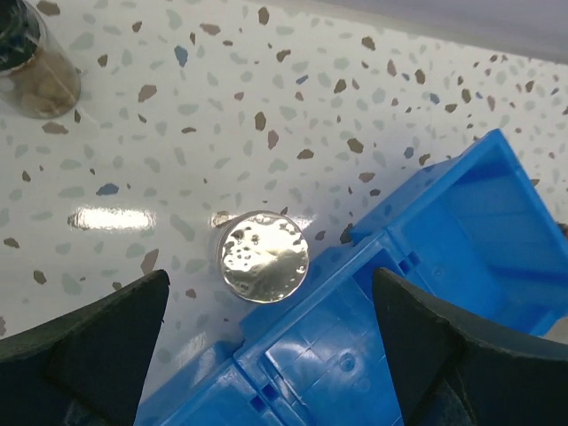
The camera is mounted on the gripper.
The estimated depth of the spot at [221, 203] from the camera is thirty-five centimetres.
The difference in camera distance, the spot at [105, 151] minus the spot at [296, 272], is eleven centimetres.
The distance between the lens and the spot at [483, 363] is six centimetres.
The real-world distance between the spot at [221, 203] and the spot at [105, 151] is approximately twelve centimetres.
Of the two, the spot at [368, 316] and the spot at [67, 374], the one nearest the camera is the spot at [67, 374].
